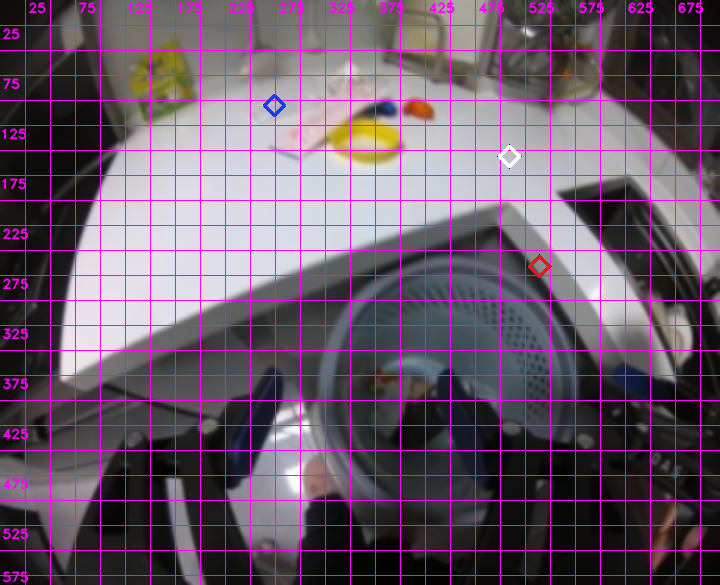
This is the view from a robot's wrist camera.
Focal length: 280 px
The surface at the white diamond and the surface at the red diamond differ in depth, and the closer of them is the surface at the red diamond.
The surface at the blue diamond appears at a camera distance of 34.2 cm.
